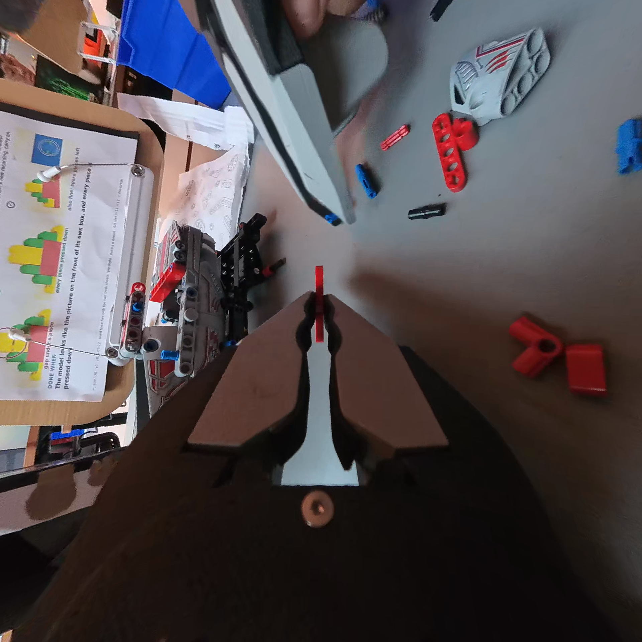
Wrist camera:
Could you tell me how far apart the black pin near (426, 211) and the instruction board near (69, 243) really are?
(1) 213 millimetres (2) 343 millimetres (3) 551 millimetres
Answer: 2
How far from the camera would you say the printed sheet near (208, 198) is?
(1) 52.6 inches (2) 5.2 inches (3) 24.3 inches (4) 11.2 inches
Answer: 4
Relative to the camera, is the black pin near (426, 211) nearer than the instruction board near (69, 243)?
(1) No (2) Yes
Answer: 2
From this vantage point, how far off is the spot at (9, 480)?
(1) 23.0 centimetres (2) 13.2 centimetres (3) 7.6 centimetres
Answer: 2
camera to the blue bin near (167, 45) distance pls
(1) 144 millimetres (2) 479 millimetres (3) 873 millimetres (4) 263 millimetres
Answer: 4
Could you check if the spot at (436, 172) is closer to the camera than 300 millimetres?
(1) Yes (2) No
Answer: 1
